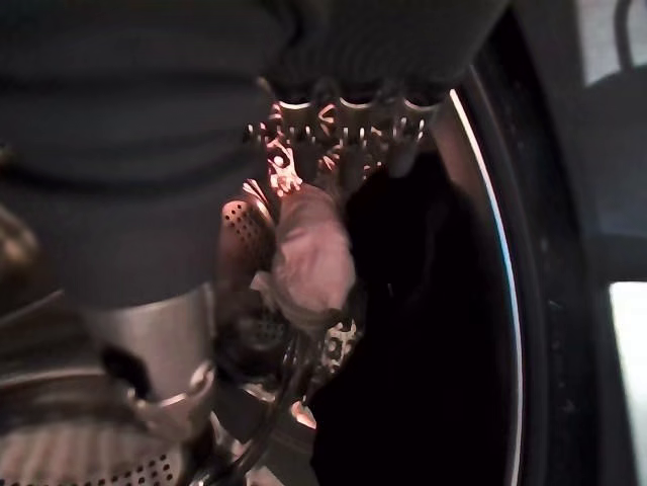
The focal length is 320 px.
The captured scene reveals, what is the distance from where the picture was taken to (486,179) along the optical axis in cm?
16.0

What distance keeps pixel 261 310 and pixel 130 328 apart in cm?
39.6

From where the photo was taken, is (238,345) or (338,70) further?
(238,345)

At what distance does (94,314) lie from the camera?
0.256ft

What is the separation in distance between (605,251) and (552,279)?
0.025 metres

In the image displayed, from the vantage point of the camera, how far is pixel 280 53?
6.3 cm

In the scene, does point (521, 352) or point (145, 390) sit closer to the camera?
point (145, 390)

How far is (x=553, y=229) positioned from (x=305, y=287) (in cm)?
20.6

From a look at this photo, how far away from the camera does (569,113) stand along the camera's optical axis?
12.8 cm

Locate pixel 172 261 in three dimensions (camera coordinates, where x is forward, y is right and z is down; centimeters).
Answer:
(7.6, -3.2, 0.1)

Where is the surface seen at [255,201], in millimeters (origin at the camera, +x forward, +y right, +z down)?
(485, -81, -86)

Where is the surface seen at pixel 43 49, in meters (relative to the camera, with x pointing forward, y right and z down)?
(0.045, -0.038, -0.030)

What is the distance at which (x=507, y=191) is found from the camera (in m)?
0.158

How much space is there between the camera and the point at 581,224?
14.3cm

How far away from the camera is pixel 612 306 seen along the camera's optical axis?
0.466 ft

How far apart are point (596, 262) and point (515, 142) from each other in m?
0.065

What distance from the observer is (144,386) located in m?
0.091

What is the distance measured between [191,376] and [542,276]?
0.555ft

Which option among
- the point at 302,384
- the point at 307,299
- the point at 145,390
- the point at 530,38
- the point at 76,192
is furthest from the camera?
the point at 302,384

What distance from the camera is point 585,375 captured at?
0.500 ft

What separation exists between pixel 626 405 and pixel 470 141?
0.138m

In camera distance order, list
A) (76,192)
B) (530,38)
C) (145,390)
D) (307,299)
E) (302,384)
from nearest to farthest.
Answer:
(76,192) → (145,390) → (530,38) → (307,299) → (302,384)

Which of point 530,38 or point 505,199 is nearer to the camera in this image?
point 530,38
